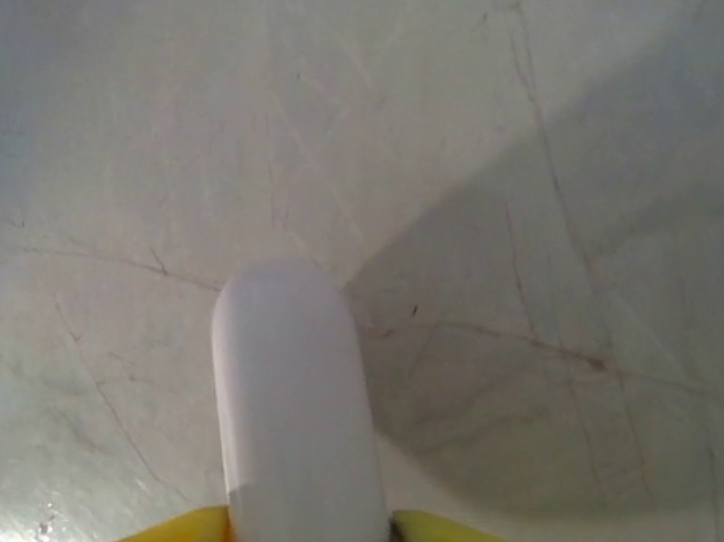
Given the spot at (538, 440) and the case @ (295, 447), return the one farther from the camera.
the spot at (538, 440)
Where along the depth axis is the spot at (15, 107), counting from the camera in metres?
~0.176 m
Let me know the depth of the spot at (504, 325). Use metres.
~0.106 m
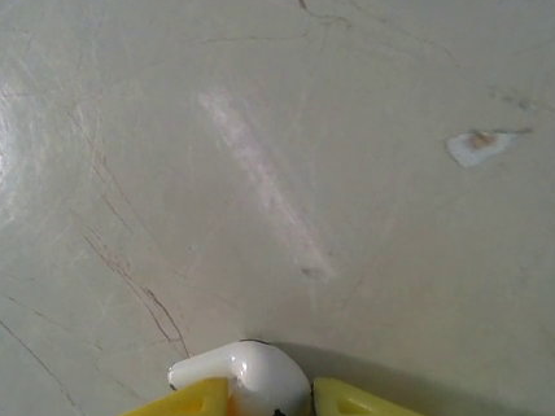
Where along the depth axis is the spot at (91, 363), counting from the camera in metres?
~0.120 m
Let me know the depth of the small chip @ (483, 144). Use metres.
~0.078 m
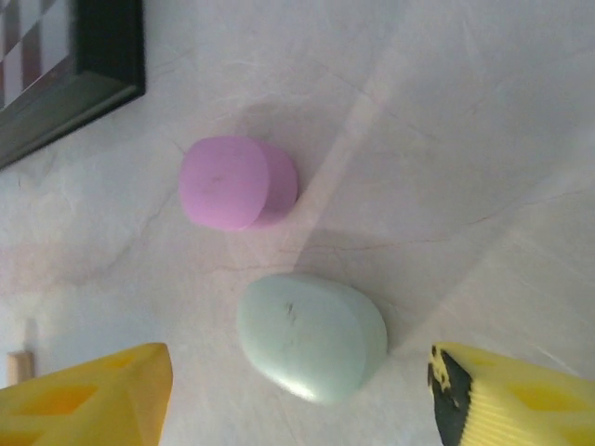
Where along the depth axis is the spot at (314, 150), counting from the camera in metres?
~0.159 m
Let me know the depth of the purple case @ (237, 181). Use metres.
~0.151 m
